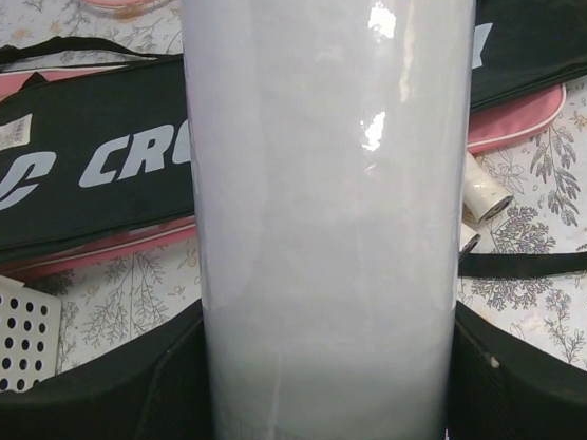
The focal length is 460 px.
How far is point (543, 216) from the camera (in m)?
0.353
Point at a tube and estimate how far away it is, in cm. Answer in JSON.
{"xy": [329, 62], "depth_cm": 7.6}
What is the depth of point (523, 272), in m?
0.340
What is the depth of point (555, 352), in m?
0.322
